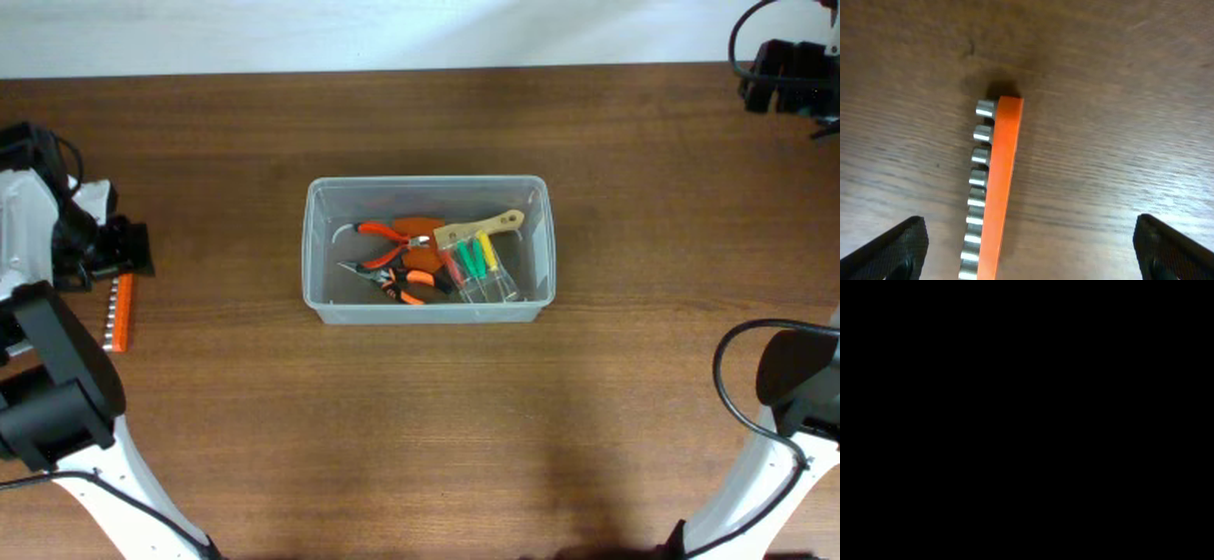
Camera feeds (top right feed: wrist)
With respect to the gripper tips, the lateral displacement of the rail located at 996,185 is 1.6 cm to the left.
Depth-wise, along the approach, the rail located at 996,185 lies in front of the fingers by 3.0 cm.
